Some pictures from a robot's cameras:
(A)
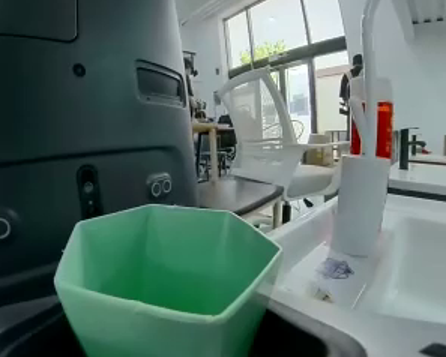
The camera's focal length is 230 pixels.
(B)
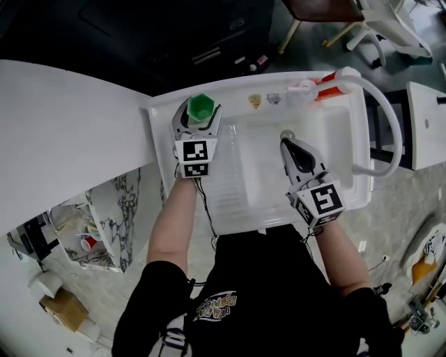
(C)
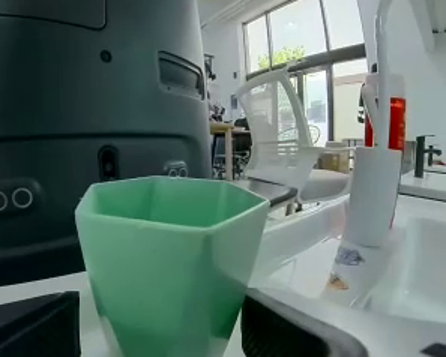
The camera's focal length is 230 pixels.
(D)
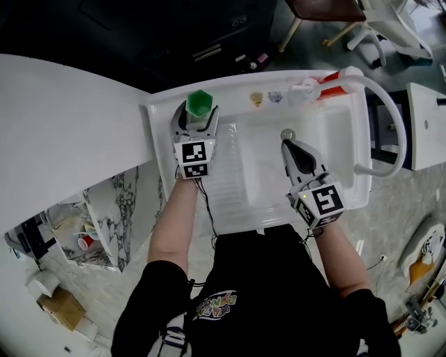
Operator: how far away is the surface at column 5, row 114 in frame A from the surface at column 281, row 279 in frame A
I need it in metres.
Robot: Around 0.303 meters.
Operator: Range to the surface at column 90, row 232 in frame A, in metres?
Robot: Around 0.068 meters.
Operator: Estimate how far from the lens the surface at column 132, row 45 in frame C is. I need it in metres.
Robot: Around 0.256 meters.
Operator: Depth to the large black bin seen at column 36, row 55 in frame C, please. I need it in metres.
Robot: Around 0.162 meters.
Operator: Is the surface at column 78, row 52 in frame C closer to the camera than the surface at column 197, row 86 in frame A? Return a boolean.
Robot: True
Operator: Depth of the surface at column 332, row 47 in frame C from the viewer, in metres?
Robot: Around 4.779 meters.
